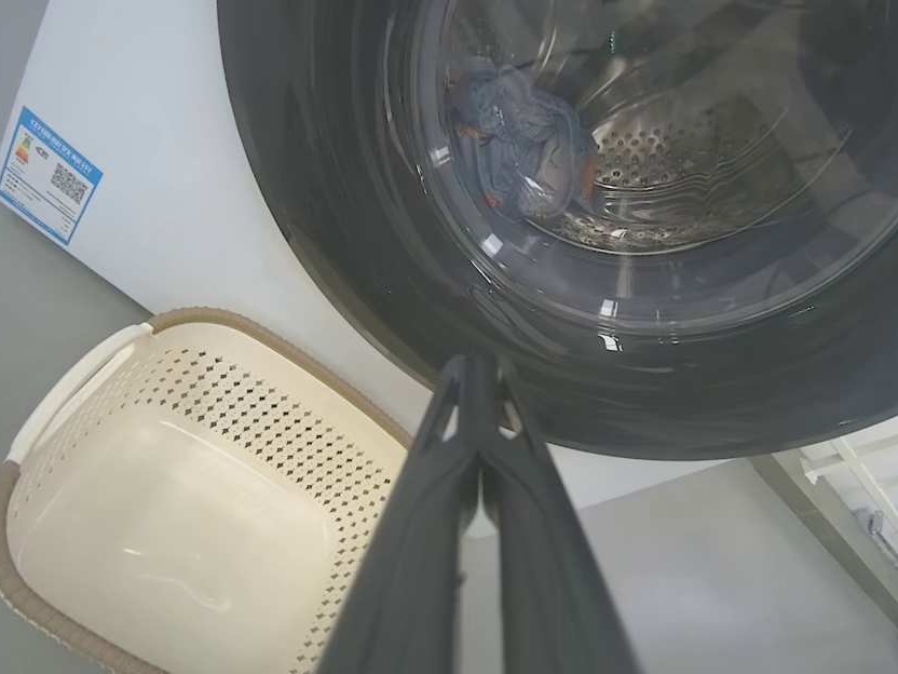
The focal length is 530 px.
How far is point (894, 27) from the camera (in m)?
0.280
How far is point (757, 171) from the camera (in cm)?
36.6
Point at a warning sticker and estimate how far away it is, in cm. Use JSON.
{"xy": [50, 178], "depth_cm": 41.9}
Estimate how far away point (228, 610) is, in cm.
42.8
